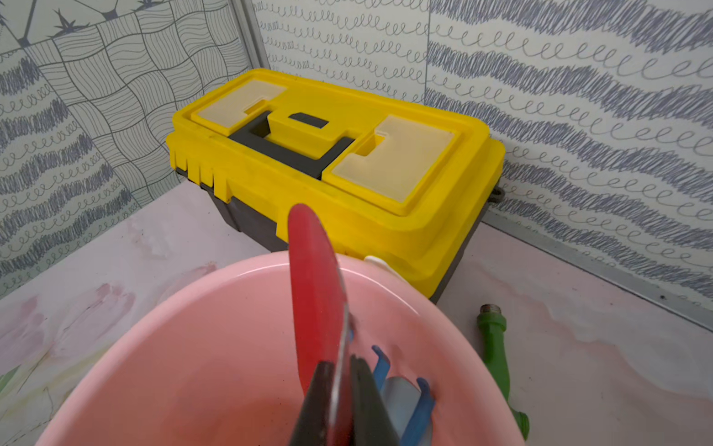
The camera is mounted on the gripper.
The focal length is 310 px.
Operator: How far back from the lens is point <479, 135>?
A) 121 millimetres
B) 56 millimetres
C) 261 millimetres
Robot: C
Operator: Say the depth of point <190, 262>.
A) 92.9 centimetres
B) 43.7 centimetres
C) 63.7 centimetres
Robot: B
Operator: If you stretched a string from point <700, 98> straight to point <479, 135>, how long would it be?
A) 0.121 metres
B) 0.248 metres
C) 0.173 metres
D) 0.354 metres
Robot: C
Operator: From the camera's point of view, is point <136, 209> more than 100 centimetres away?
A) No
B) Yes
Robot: A
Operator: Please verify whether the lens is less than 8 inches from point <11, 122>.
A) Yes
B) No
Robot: B
